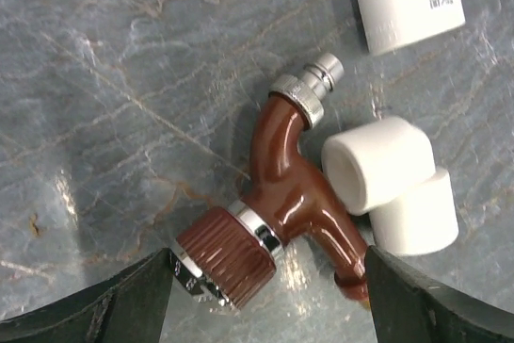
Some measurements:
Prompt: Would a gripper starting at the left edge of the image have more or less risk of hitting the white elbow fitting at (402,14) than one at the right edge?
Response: Less

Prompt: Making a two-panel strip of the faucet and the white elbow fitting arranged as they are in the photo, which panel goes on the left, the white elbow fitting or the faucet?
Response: The faucet

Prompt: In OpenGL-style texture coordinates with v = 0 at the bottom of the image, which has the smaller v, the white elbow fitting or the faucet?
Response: The faucet

